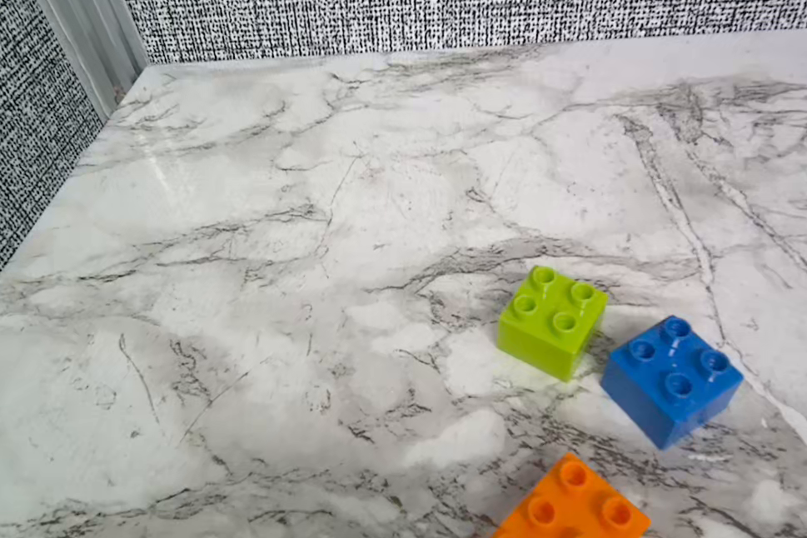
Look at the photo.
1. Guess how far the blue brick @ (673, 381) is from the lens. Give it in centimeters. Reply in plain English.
The camera is separated from the blue brick @ (673, 381) by 18.7cm.
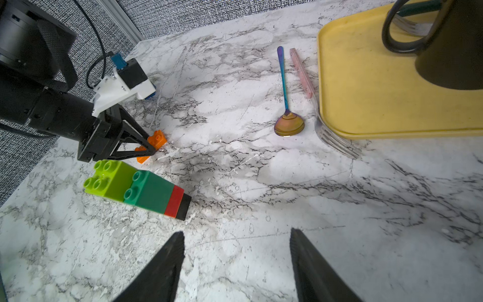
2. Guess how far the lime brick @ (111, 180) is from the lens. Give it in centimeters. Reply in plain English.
The camera is separated from the lime brick @ (111, 180) by 15.1cm.
